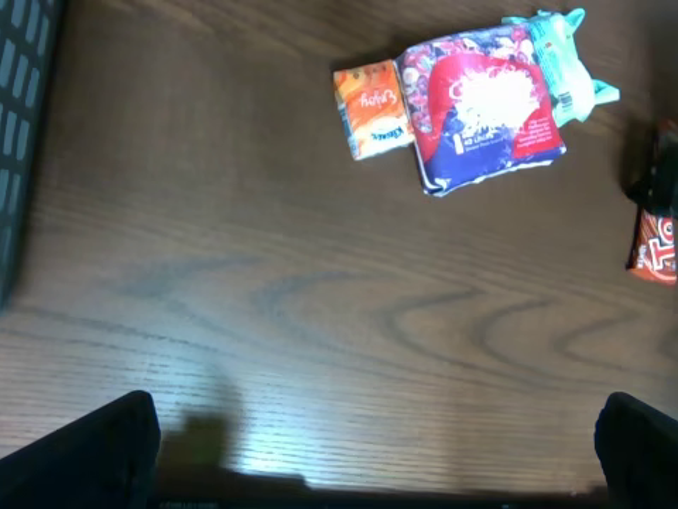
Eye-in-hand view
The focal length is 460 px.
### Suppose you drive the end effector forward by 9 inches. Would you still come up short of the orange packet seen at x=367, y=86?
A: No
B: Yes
B

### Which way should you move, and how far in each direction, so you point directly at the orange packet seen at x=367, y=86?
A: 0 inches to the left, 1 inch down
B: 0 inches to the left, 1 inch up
B

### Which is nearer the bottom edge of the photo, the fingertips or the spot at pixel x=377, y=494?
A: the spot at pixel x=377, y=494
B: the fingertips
A

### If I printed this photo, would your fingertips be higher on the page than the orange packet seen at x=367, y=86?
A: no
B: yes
A

